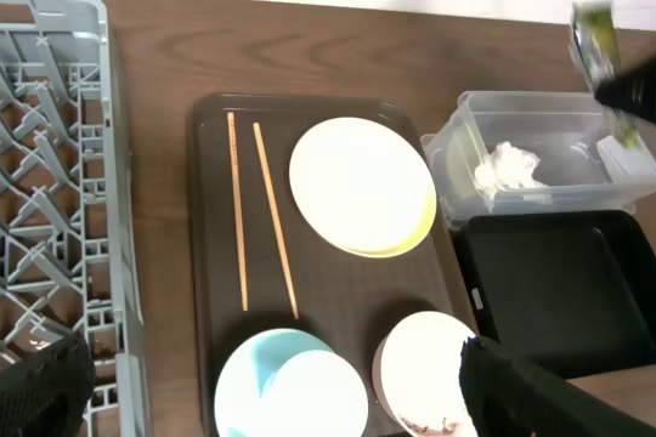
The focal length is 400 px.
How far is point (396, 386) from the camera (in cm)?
38.3
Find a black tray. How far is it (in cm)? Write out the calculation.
Position in the image: (358, 293)
Edges: (195, 271), (436, 258)
Apparent size = sqrt((436 - 195)**2 + (271 - 258)**2) = 241 px
Real size ~ 28.1 cm
Distance = focal length * real size / apparent size = 400 * 28.1 / 241 = 46.6 cm
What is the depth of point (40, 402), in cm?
8.2
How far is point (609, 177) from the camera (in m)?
0.570
